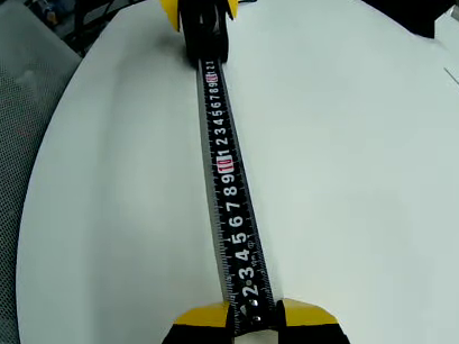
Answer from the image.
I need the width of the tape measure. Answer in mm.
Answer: 25
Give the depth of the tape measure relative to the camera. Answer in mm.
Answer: 127
